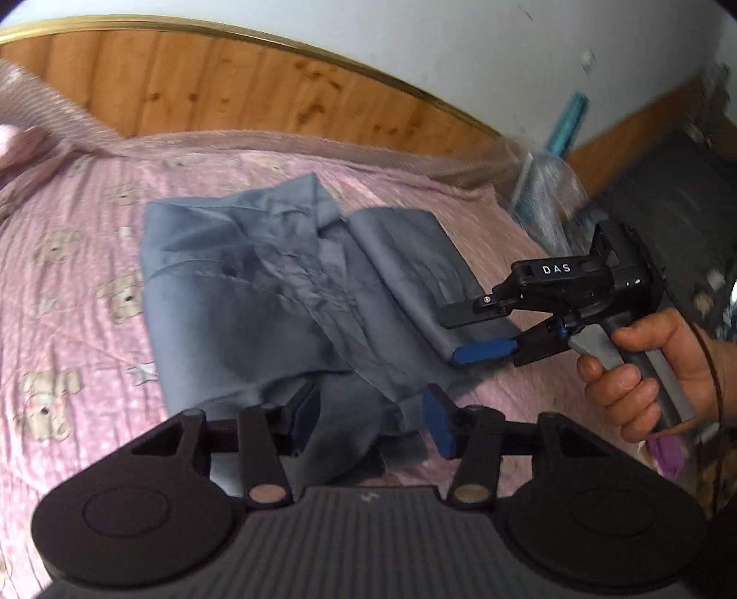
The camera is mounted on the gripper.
[request] Which is closer: the plain white wall at pixel 506,60, the teal rod at pixel 566,124?
[reply] The plain white wall.
[request] Need depth of the point at 523,445 from the camera.
[reply] About 89 mm.
[request] Distance to the point at 513,183 exceeds distance to the point at 337,185 by how much?
[reply] About 440 mm.
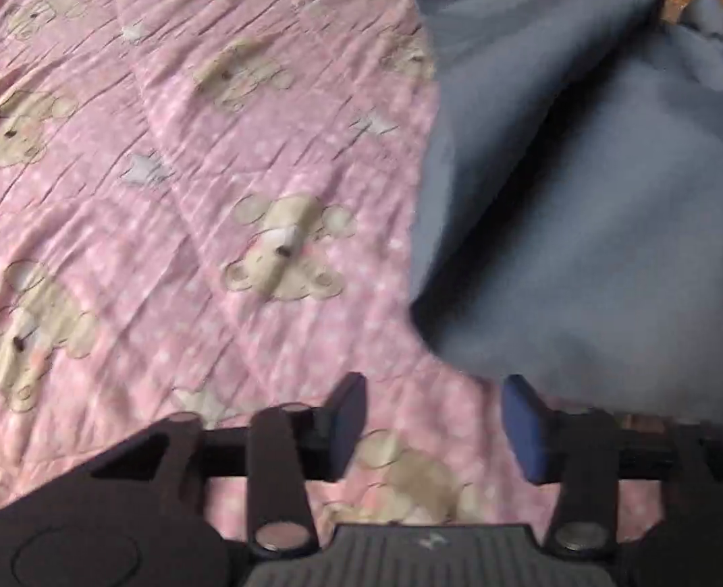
[request] Which is closer: the pink bear-print quilt at pixel 126,150, the point at 89,289?
[reply] The point at 89,289.
[request] Need depth of the point at 367,474 from the camera.
[reply] About 193 mm.
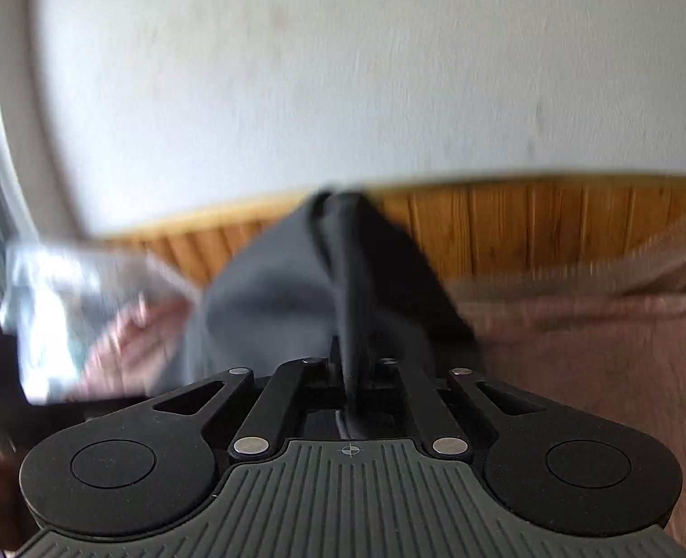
[request] Which is closer: the point at 291,409, the point at 424,170?
[reply] The point at 291,409.
[request] Need depth of the point at 575,390 from the camera.
[reply] About 331 mm.
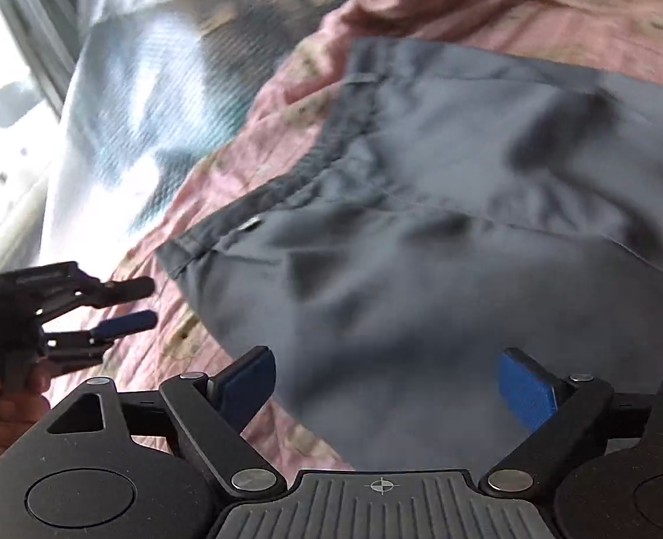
[request] Which is closer: the point at 160,168, the point at 410,127?
[reply] The point at 410,127.
[request] Need depth of the point at 129,350 from the camera.
[reply] About 349 mm.
